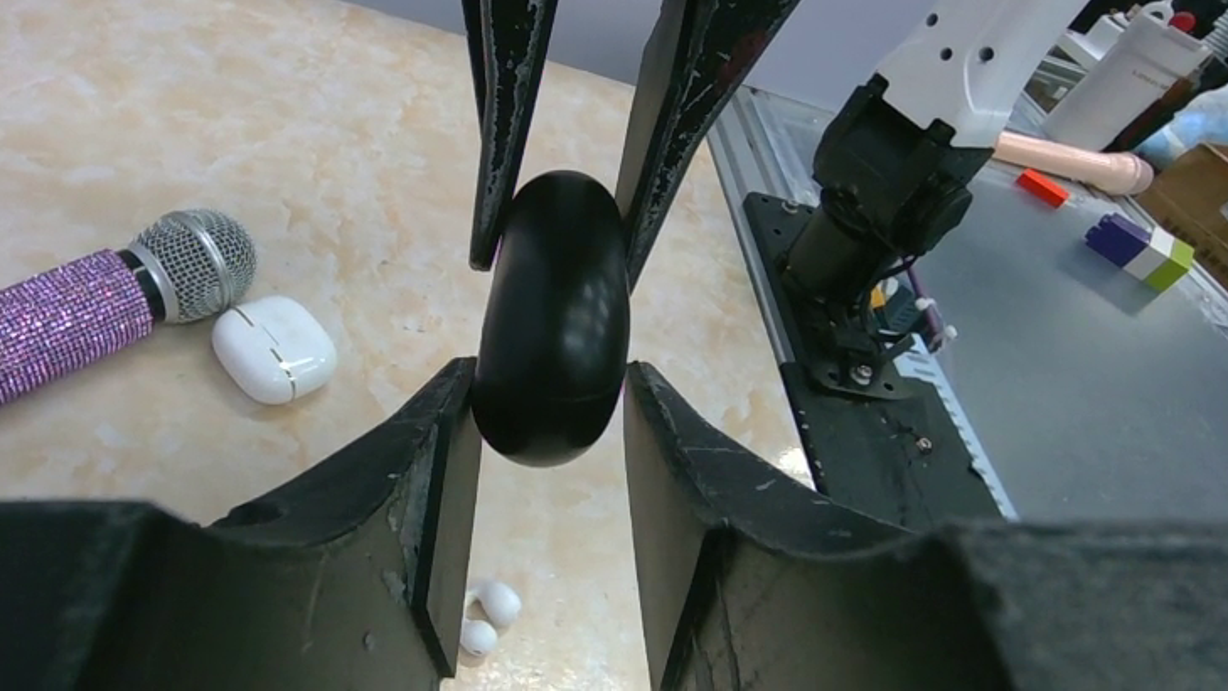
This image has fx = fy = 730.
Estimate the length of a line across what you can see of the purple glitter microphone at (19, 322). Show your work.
Real size ~ 3.8 cm
Opposite edges: (5, 290), (45, 381)
Size in pixels = sqrt((45 - 5)**2 + (381 - 290)**2) = 99 px
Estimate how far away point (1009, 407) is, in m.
0.493
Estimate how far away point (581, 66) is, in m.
0.723
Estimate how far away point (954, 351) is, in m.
0.523
